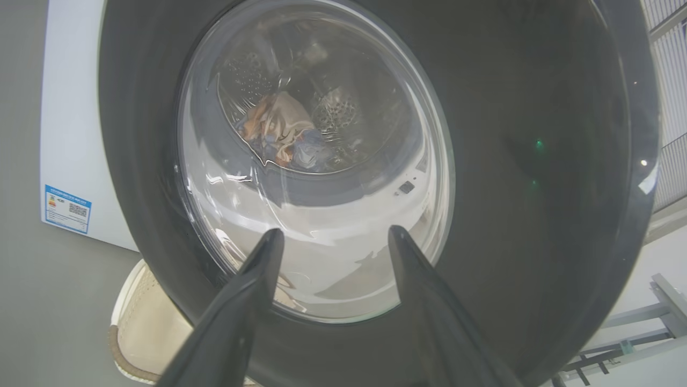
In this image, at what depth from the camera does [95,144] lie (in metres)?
0.34

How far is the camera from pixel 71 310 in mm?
410

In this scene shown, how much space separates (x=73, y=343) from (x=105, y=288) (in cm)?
9.6

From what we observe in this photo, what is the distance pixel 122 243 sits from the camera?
484 mm

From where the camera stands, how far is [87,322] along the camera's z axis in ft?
1.36

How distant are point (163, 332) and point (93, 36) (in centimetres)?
49.0

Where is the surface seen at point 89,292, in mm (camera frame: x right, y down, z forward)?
(-449, 187, 440)

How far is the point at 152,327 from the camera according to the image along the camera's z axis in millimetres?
468

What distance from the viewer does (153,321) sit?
47.5 centimetres

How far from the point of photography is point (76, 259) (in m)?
0.46

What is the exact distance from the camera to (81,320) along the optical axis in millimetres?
412

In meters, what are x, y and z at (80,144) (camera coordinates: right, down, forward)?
(-0.359, -0.057, 0.341)

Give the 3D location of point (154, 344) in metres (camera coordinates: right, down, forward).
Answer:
(-0.341, 0.284, 0.456)

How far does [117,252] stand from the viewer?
0.50 meters
